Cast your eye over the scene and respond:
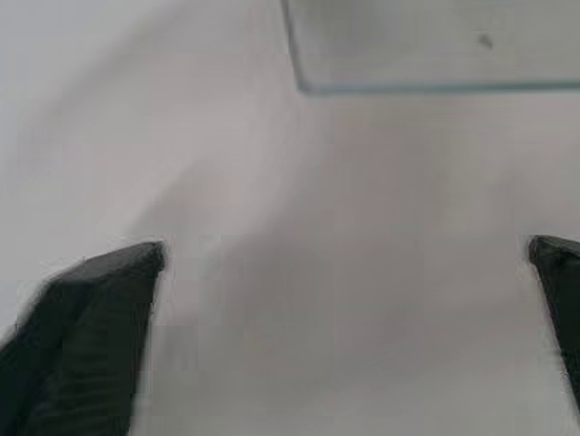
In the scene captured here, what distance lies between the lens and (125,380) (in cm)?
8.3

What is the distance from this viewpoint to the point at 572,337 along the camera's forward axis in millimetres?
85

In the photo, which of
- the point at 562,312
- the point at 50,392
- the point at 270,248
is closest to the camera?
the point at 50,392

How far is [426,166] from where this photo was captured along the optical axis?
0.439 feet

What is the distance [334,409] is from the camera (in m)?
0.106

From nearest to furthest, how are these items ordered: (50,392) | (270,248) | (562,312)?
(50,392) → (562,312) → (270,248)

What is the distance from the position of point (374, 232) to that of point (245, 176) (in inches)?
1.28

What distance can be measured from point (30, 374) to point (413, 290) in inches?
3.11

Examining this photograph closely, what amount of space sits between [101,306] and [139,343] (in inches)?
0.59

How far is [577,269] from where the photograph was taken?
0.083m

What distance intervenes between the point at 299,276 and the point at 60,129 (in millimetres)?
65

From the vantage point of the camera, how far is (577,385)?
0.083 meters

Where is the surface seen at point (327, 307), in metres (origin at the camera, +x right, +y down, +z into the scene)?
(0.008, 0.019, 0.117)

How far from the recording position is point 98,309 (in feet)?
0.247

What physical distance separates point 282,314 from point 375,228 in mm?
30

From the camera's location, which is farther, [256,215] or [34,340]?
[256,215]

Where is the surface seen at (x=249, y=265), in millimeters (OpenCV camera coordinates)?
(-8, 10, 120)

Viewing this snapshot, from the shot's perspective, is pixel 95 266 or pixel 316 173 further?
pixel 316 173

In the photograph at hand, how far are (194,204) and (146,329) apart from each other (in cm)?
4.1

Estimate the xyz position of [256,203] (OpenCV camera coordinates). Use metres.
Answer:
(-0.007, -0.003, 0.128)

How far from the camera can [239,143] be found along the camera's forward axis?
13.5 cm

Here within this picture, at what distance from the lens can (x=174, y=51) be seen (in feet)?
0.472
